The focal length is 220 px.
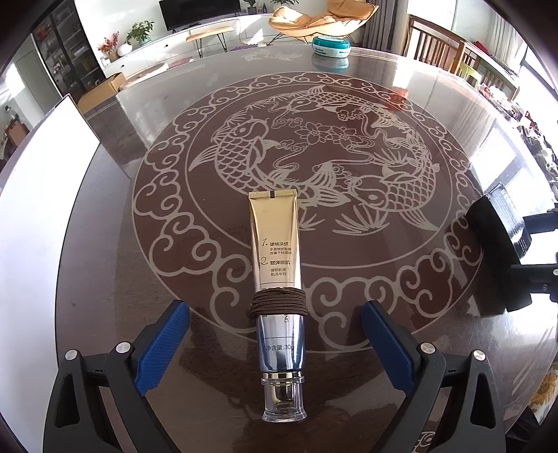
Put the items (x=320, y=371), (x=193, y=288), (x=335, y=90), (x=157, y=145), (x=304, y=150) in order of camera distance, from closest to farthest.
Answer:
(x=320, y=371) → (x=193, y=288) → (x=304, y=150) → (x=157, y=145) → (x=335, y=90)

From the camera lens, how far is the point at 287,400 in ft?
0.264

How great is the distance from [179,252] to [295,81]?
26.4 cm

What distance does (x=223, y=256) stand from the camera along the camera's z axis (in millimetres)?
140

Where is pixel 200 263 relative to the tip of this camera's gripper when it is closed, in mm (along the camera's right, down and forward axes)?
(-49, -20, 9)

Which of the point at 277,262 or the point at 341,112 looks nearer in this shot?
the point at 277,262

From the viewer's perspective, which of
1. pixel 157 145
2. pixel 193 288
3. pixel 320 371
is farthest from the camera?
pixel 157 145

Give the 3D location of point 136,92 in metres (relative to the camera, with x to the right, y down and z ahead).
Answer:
(-0.283, -0.309, 0.297)

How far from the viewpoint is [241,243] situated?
14.3 cm

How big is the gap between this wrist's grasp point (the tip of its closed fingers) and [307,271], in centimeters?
2.7

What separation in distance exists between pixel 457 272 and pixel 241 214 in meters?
0.174

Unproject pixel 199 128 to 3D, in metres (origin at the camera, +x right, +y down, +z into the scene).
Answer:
(-0.081, -0.123, 0.201)

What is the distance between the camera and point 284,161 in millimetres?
171

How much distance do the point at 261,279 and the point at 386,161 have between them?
154 mm

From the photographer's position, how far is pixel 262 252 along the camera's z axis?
0.122 meters

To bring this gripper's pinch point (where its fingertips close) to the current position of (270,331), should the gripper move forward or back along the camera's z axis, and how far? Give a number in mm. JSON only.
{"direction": "back", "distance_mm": 35}

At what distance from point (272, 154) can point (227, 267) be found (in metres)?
0.103

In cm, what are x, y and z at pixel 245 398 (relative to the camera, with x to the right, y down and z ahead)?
(-1.7, 9.4, 10.3)

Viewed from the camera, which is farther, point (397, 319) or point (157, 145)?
point (157, 145)

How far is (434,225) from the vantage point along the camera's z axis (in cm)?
13.9

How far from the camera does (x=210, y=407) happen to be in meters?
0.101

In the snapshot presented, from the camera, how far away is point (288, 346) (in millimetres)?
91

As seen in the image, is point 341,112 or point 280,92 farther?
point 280,92

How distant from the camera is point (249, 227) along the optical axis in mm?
148

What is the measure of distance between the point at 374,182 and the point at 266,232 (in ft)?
0.331

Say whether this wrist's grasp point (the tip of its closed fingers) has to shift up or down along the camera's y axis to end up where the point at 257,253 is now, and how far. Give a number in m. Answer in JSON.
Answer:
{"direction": "up", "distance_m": 0.028}

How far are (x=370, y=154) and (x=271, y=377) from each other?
0.619 feet
